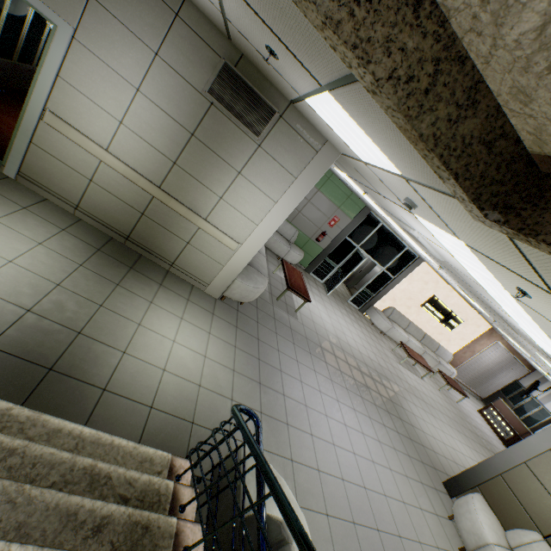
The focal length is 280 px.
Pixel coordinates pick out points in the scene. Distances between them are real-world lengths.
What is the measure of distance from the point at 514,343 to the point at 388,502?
387 inches

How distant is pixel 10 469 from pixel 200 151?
383 centimetres

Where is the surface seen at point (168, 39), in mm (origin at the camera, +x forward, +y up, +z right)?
(3377, 2897, -1314)

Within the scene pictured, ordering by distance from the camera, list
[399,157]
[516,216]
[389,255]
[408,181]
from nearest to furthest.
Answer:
[516,216] → [399,157] → [408,181] → [389,255]

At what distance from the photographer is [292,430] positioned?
405 centimetres

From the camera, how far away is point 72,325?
299 cm

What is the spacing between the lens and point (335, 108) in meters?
2.28

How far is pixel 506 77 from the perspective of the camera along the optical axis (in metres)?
1.03

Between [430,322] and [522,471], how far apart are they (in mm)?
8258

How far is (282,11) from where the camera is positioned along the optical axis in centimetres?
147

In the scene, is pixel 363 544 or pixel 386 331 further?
pixel 386 331

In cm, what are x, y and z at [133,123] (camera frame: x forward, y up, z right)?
(378, 208, -194)

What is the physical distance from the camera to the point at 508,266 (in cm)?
223

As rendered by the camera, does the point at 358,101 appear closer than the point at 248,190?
Yes

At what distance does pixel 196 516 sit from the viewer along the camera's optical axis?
2.47 m

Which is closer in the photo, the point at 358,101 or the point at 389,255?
the point at 358,101

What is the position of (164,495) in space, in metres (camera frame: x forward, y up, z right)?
(2.12, -1.70, -0.85)

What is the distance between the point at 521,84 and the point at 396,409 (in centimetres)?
772

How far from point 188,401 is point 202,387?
30cm

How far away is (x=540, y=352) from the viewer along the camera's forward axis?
5.92m

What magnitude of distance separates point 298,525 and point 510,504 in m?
6.34

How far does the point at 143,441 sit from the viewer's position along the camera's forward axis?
2.63m

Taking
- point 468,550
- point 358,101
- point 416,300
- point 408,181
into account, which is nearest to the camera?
point 358,101
